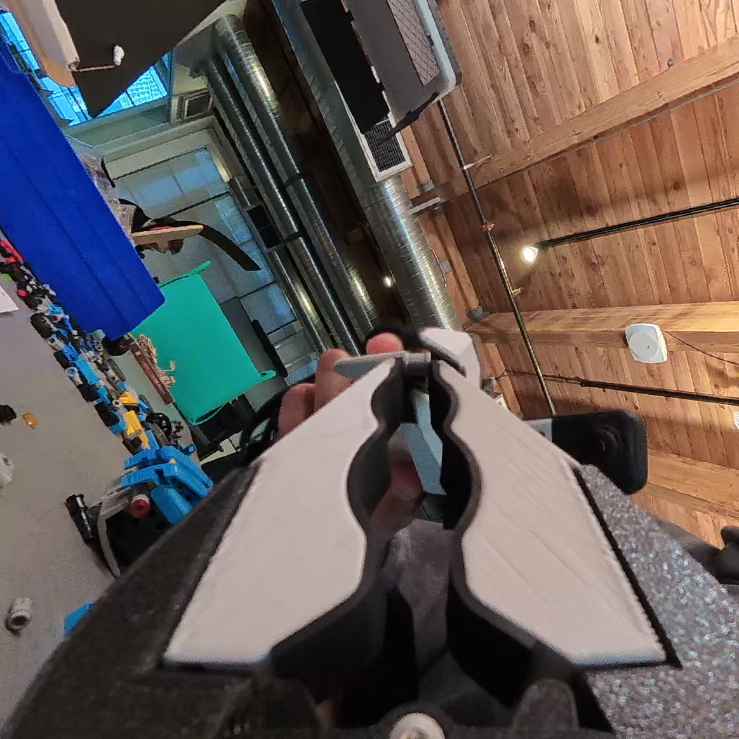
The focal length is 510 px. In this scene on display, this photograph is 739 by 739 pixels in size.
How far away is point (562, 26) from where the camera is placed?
2.97 meters

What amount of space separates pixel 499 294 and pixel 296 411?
182.48 inches

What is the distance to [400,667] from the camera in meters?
0.33

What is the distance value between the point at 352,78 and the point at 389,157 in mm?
3019

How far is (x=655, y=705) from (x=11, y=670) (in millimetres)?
165

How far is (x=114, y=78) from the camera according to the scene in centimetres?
59.7

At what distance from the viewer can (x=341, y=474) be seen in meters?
0.09

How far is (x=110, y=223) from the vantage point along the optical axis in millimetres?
614

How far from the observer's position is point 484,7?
11.156 feet

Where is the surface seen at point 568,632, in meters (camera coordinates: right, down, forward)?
(0.026, 0.034, 0.061)

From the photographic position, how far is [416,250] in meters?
4.14

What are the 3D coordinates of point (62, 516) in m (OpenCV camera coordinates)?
(-0.138, 0.069, 0.245)

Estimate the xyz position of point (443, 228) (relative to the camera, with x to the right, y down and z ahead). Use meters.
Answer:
(0.735, -1.297, 4.876)

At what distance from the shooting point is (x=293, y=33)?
12.659 feet

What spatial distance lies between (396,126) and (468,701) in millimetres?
994

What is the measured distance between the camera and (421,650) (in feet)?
1.18

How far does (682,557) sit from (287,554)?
0.06m
